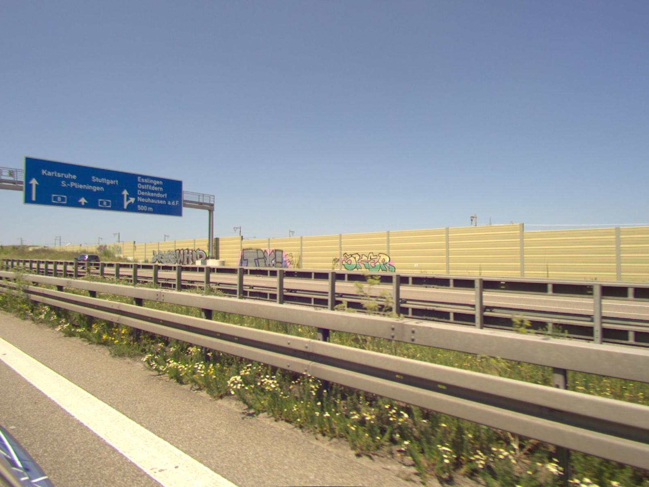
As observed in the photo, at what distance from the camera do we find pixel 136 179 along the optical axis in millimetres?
41382

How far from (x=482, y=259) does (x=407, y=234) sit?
6.05m

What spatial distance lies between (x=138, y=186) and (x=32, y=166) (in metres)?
9.03

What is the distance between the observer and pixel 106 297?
10204 millimetres

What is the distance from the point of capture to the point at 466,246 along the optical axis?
91.4 ft

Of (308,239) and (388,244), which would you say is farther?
(308,239)

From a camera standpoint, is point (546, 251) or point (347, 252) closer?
point (546, 251)

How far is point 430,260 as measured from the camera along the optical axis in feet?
97.2

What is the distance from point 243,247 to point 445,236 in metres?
24.3

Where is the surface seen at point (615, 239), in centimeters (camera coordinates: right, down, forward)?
(1612, -21, 2224)

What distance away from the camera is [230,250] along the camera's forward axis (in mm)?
47216

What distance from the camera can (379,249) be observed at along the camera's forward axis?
32681 mm

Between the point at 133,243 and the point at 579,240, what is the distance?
207ft

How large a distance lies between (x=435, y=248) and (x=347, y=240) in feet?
27.3

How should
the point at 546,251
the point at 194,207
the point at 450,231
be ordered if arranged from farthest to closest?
1. the point at 194,207
2. the point at 450,231
3. the point at 546,251

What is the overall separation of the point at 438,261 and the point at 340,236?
30.9 ft

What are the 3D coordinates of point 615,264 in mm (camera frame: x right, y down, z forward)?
(16077, 1127, 22191)

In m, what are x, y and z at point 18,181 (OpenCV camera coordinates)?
(-26.10, -5.15, 34.70)

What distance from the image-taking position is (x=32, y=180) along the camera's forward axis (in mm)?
34783

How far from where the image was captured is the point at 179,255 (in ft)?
180

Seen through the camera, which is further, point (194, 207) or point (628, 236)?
point (194, 207)

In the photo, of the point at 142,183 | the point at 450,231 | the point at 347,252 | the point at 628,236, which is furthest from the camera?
the point at 142,183

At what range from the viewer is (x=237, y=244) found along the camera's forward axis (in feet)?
152
